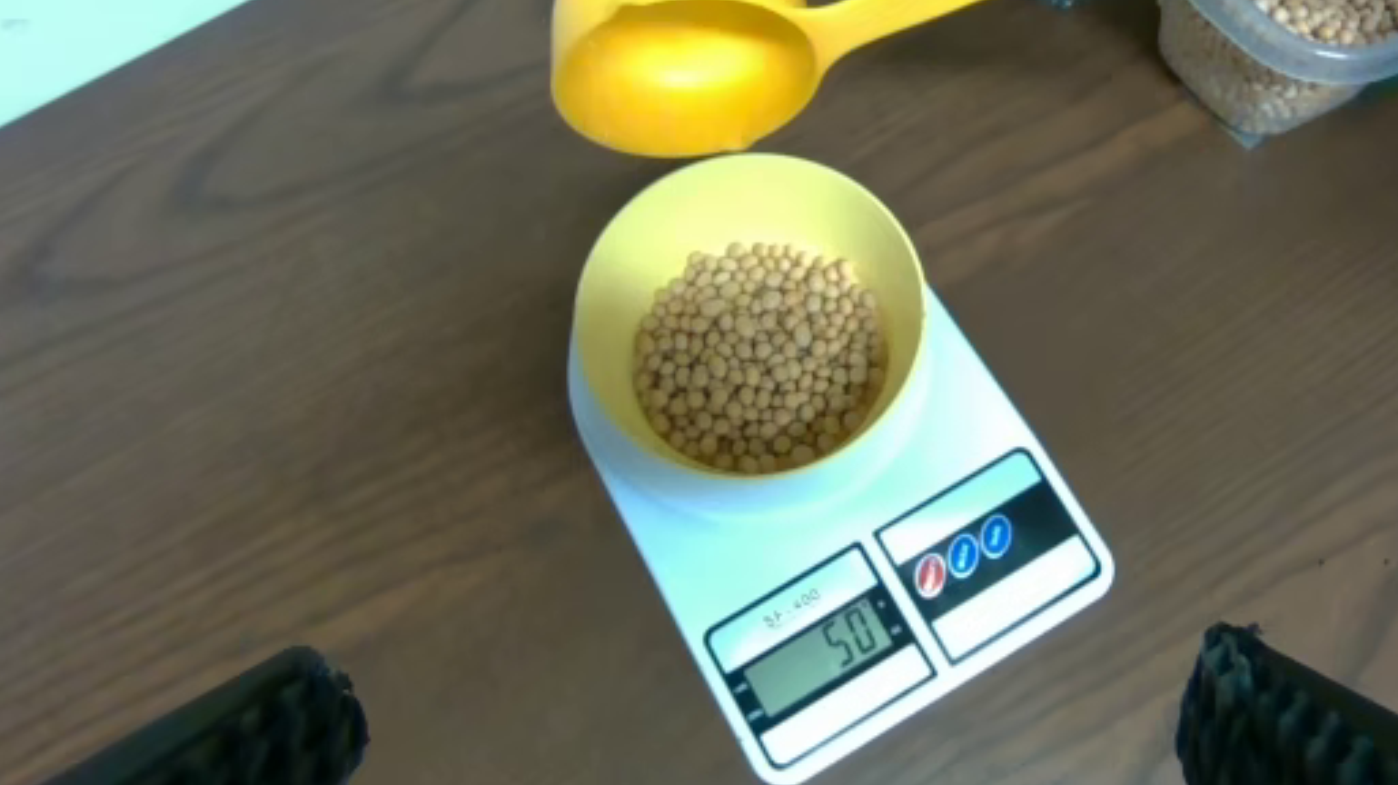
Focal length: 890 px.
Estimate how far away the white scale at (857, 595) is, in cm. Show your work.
Actual span ≈ 15.1 cm
Edge pixels: (656, 580), (994, 381)
Span in the image = sqrt((994 - 656)^2 + (580 - 381)^2) = 392 px
Distance from the camera = focal length * actual span / span in the image = 890 * 15.1 / 392 = 34.3 cm
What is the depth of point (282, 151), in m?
0.440
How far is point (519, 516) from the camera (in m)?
0.366
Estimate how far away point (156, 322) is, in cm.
41.1
